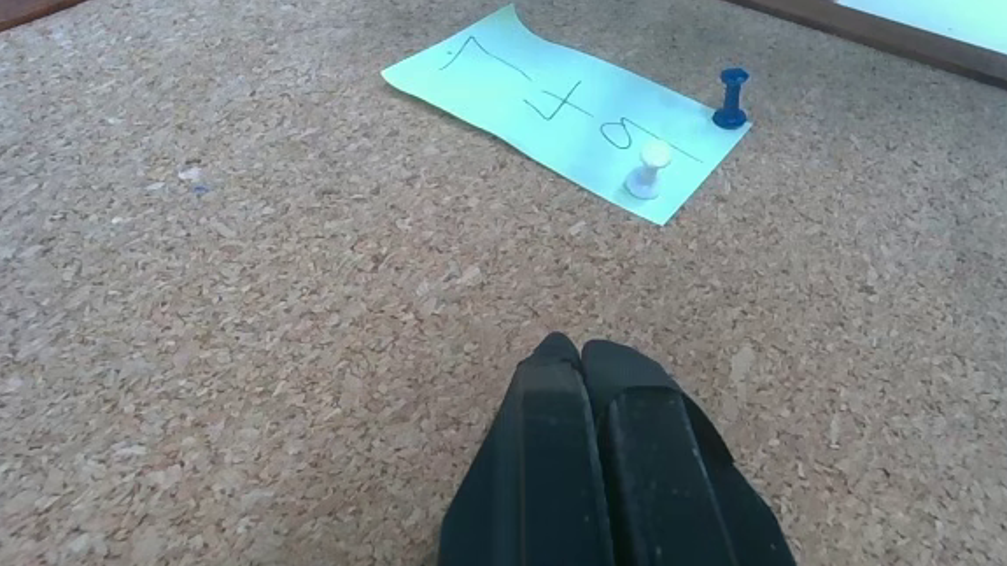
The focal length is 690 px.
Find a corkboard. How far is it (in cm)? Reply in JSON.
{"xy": [239, 367], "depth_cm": 10.6}
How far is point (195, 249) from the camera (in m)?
0.122
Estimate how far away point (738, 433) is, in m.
0.106
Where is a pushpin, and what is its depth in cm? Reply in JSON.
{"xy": [655, 151], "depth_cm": 13.7}
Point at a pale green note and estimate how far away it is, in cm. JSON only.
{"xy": [578, 113], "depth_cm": 16.4}
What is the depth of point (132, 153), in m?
0.138
